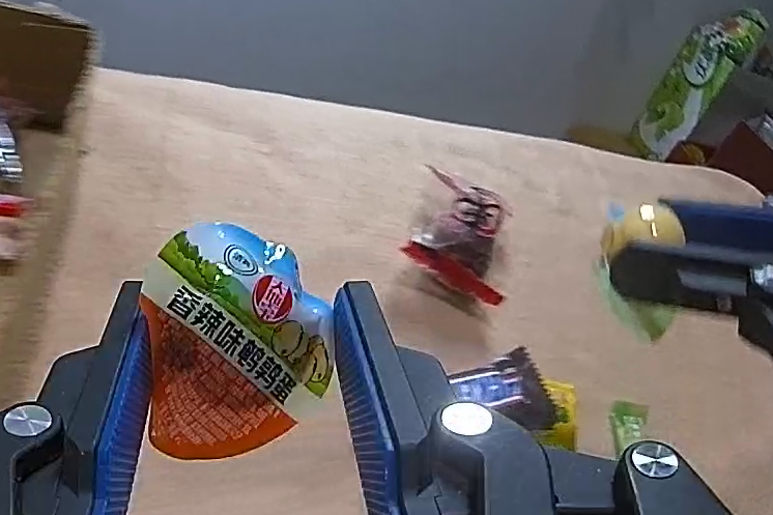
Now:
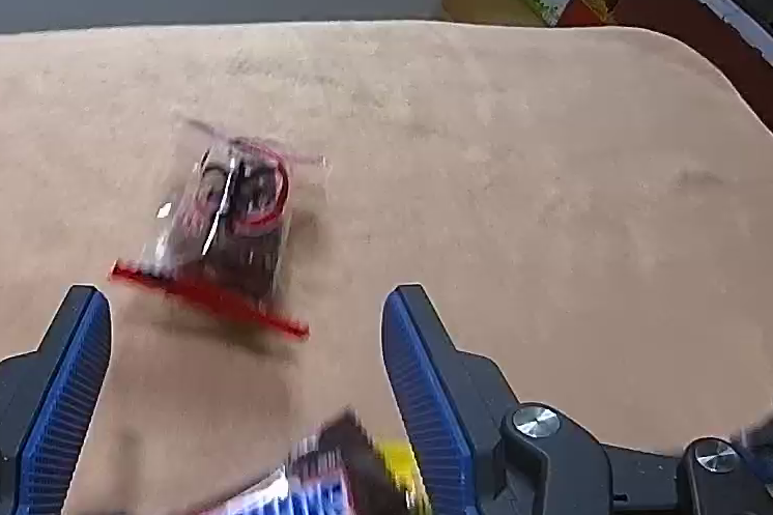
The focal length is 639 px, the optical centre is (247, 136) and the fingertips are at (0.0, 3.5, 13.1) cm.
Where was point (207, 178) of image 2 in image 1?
[460, 204]
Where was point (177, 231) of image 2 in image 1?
[440, 229]
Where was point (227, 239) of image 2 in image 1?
[470, 237]
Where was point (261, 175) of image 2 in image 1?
[491, 207]
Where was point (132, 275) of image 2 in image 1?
[415, 250]
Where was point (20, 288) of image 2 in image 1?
[339, 251]
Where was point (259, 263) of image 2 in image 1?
[484, 257]
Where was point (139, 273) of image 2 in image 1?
[421, 248]
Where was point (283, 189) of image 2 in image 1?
[500, 219]
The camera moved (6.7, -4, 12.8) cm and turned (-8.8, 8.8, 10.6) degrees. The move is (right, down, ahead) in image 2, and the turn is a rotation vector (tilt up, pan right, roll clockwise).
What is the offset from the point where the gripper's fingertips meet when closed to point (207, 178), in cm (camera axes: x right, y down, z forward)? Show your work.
Same point in image 1: (460, 204)
Lens distortion: too large to triangulate
Depth by eye ≈ 17.8 cm
Right of the camera = (x - centre x) · depth / focal length = (207 - 247) · 17.8 / 639 = -1.1 cm
Down from the camera = (y - centre y) · depth / focal length = (178 - 136) · 17.8 / 639 = 1.2 cm
From the fingertips = (right, down, depth) - fingertips = (-1.1, 1.2, 17.8) - (0.0, 3.5, 13.1) = (-1.1, -2.3, 4.7) cm
Between the fingers? no
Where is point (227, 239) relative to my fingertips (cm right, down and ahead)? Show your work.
Same point in image 1: (470, 237)
Lens distortion: too large to triangulate
Depth by eye ≈ 16.7 cm
Right of the camera = (x - centre x) · depth / focal length = (227 - 247) · 16.7 / 639 = -0.5 cm
Down from the camera = (y - centre y) · depth / focal length = (239 - 136) · 16.7 / 639 = 2.7 cm
From the fingertips = (right, down, depth) - fingertips = (-0.5, 2.7, 16.7) - (0.0, 3.5, 13.1) = (-0.5, -0.8, 3.6) cm
Between the fingers? no
